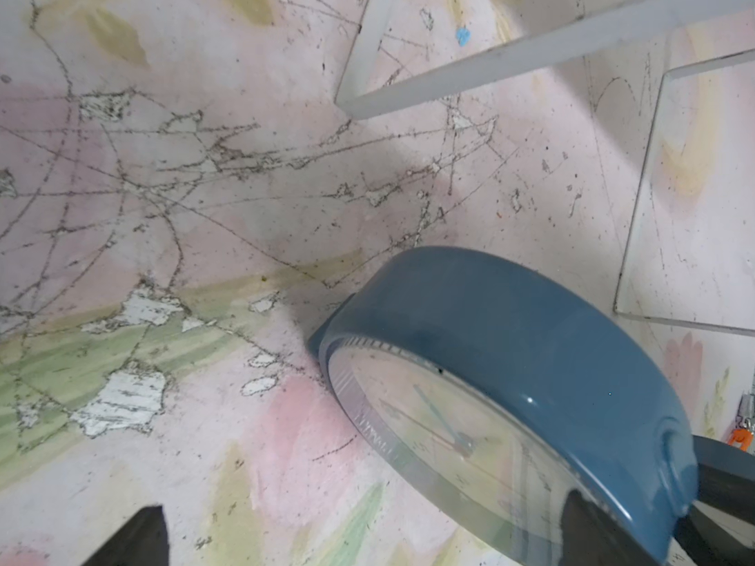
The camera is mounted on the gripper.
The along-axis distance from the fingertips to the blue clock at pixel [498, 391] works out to 0.026 meters.
